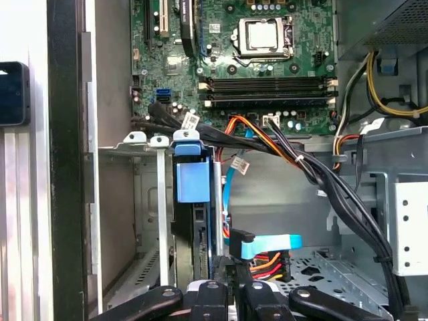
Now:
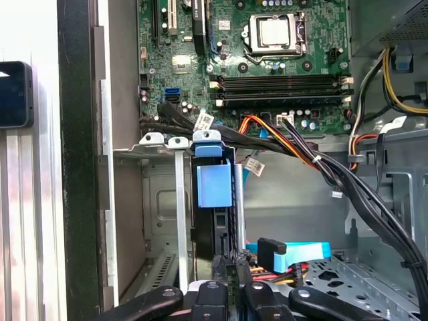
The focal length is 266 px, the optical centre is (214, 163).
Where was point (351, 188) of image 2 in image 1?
[329, 187]
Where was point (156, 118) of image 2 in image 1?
[148, 117]
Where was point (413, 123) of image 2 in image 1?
[398, 124]
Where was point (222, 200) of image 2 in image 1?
[200, 196]
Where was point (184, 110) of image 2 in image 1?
[175, 110]
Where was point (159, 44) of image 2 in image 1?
[151, 46]
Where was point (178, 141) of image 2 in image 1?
[159, 140]
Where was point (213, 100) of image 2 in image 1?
[202, 101]
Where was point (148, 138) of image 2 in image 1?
[132, 136]
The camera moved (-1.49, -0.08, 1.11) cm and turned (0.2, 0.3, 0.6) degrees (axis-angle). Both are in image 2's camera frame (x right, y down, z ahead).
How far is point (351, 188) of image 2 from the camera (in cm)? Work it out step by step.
Match in image 1: (329, 187)
Lens distortion: small
With the camera's turn undone = (329, 187) rotated by (-0.2, -0.3, -0.6) degrees = (328, 187)
Disparity in x = 328 − 351 = -23 px
Pixels from centre = 328 − 214 = 114 px
Depth = (focal length × move right − pixels from centre × move ahead) ÷ disparity = (266 × (-1.49) − 114 × 1.11) ÷ (-23) = (-396.34 − 126.54) ÷ (-23) = -522.88 ÷ (-23) = 22.7 cm
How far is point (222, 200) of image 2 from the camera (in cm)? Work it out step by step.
Match in image 1: (200, 196)
Lens distortion: small
With the camera's turn undone = (200, 196) rotated by (-0.2, -0.3, -0.6) degrees = (199, 197)
Disparity in x = 199 − 222 = -23 px
Pixels from centre = 199 − 214 = -15 px
Depth = (focal length × move right − pixels from centre × move ahead) ÷ disparity = (266 × (-1.49) − (-15) × 1.11) ÷ (-23) = (-396.34 − (-16.65)) ÷ (-23) = -379.69 ÷ (-23) = 16.5 cm
